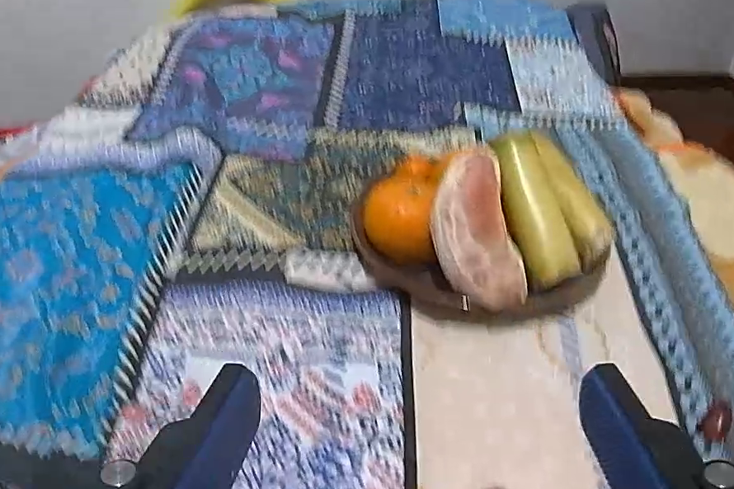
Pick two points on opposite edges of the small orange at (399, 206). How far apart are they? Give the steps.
True size ≈ 5.9 cm
Edges: (399, 174), (399, 262)
Apparent size = 262 - 174 = 88 px
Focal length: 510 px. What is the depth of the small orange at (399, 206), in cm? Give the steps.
Distance from the camera = focal length · true size / apparent size = 510 · 5.9 / 88 = 34.2 cm
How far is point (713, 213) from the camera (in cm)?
41.3
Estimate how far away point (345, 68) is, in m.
0.563
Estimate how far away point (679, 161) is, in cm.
46.3
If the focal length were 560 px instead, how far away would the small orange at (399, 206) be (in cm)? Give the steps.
Distance from the camera = focal length · true size / apparent size = 560 · 5.9 / 88 = 37.5 cm
